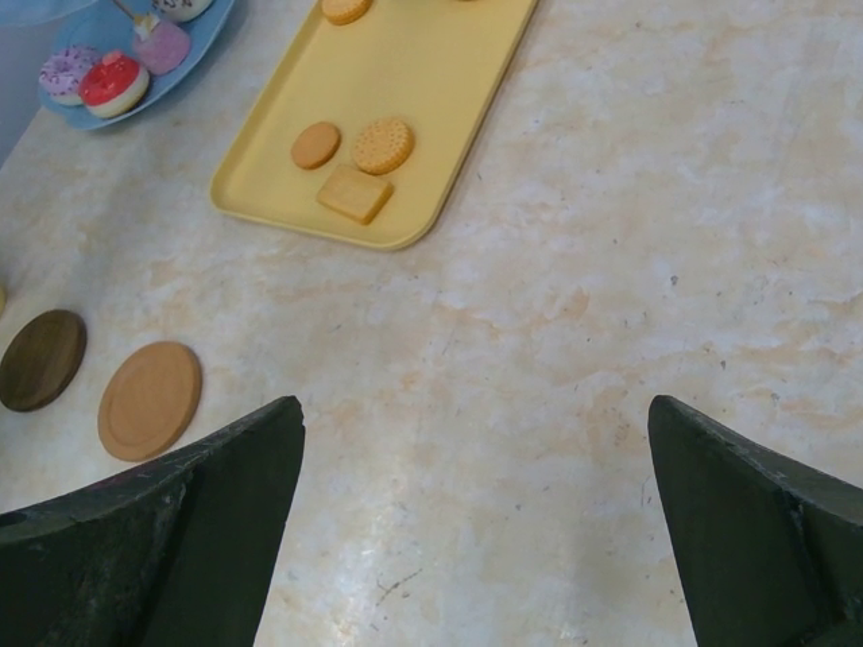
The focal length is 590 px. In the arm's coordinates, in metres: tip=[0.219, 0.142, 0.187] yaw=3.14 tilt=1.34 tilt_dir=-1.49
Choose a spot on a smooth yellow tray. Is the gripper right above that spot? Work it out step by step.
Smooth yellow tray: at (409, 64)
Going straight down, the gripper lands at: (594, 511)
Offset right in the picture: about -0.121 m
Offset up in the picture: about 0.355 m
Picture right, in the arm's axes = (cos(yaw), sin(yaw)) = (cos(3.14), sin(3.14)) = (-1.000, 0.002)
Picture up, in the arm's axes = (-sin(yaw), cos(yaw)) = (-0.002, -1.000)
Move = offset right * picture right + offset up * picture up = -0.121 * (-1.000, 0.002) + 0.355 * (-0.002, -1.000) = (0.120, -0.355) m
Goal = tip + move = (0.219, 0.142) + (0.120, -0.355) = (0.339, -0.213) m
Length of the move = sqrt(0.120^2 + (-0.355)^2) = 0.375 m
Lined up (within 0.02 m)? 0.375 >= 0.02, so no
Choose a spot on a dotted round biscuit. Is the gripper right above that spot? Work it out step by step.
Dotted round biscuit: at (384, 140)
Going straight down, the gripper lands at: (594, 511)
Offset right in the picture: about -0.130 m
Offset up in the picture: about 0.269 m
Picture right, in the arm's axes = (cos(yaw), sin(yaw)) = (cos(3.14), sin(3.14)) = (-1.000, 0.002)
Picture up, in the arm's axes = (-sin(yaw), cos(yaw)) = (-0.002, -1.000)
Move = offset right * picture right + offset up * picture up = -0.130 * (-1.000, 0.002) + 0.269 * (-0.002, -1.000) = (0.129, -0.269) m
Goal = tip + move = (0.219, 0.142) + (0.129, -0.269) = (0.348, -0.127) m
Length of the move = sqrt(0.129^2 + (-0.269)^2) = 0.298 m
Lined up (within 0.02 m)? 0.298 >= 0.02, so no
